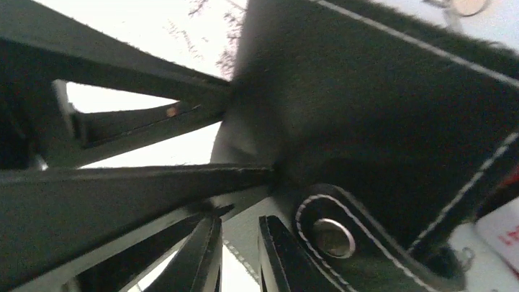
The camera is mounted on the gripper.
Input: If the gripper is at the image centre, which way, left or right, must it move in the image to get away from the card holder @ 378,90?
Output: left
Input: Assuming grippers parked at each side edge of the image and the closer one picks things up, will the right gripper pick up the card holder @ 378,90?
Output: yes
